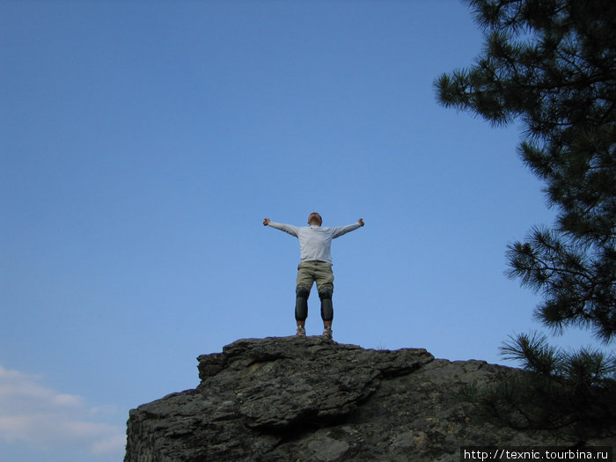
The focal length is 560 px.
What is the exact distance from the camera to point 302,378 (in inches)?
326

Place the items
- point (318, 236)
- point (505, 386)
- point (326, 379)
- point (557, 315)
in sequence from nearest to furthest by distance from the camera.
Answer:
point (505, 386) < point (557, 315) < point (326, 379) < point (318, 236)

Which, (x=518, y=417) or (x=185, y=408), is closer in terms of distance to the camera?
(x=518, y=417)

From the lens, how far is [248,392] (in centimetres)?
829

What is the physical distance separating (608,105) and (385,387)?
521 centimetres

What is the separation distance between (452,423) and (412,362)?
65.8 inches

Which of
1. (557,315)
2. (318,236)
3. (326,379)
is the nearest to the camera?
(557,315)

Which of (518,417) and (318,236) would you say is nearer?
(518,417)

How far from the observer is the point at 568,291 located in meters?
6.92

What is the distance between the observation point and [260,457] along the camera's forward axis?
7.10m

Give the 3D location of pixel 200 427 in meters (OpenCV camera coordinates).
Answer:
(-1.45, 2.64, 7.54)

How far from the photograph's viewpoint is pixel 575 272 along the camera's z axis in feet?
22.6

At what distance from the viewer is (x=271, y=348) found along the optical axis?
909cm

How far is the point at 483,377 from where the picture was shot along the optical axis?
8.09 m

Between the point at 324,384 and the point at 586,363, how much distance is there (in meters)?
4.22

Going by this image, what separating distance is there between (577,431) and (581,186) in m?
3.19

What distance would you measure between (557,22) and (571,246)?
11.8ft

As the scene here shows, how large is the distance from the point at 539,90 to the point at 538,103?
20 cm

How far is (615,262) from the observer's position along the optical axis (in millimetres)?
6770

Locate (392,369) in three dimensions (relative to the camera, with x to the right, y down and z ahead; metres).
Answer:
(1.29, 2.11, 8.57)

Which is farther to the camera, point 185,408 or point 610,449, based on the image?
point 185,408

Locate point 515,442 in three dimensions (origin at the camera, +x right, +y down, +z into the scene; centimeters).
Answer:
(241, 246, 652)

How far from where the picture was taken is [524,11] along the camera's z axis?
8320 millimetres
